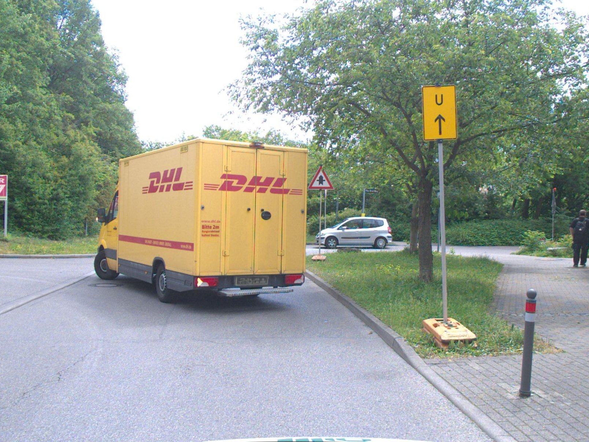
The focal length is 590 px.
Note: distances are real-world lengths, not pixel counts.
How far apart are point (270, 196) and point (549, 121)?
17.5 feet

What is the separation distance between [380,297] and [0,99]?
15.7m

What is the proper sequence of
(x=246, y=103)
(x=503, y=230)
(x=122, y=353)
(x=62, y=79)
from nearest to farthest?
(x=122, y=353) → (x=246, y=103) → (x=62, y=79) → (x=503, y=230)

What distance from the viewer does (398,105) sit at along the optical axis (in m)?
11.4

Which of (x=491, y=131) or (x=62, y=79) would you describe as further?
(x=62, y=79)

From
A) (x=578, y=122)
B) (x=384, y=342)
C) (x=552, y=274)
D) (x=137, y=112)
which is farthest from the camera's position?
(x=137, y=112)

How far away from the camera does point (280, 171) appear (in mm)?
9908

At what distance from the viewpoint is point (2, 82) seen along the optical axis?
20.8 metres

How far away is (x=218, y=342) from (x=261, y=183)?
3057mm

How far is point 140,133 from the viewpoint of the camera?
38.6 metres

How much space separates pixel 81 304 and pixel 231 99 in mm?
5980

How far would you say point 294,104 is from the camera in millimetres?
12510

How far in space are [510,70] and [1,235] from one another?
56.5 feet

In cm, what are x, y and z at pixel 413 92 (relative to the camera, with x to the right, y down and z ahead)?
(194, -199, 963)

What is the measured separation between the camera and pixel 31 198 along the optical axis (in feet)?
70.3

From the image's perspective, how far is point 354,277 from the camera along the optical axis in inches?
546

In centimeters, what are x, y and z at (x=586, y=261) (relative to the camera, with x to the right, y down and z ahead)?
(942, 123, 1920)

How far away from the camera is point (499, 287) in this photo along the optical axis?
503 inches

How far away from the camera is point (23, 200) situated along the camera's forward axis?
70.0 feet

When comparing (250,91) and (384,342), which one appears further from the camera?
(250,91)

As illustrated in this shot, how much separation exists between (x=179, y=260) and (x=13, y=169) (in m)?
13.8

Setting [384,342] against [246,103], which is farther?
[246,103]

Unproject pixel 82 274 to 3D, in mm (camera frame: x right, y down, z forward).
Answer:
(-5451, 1312, 15263)
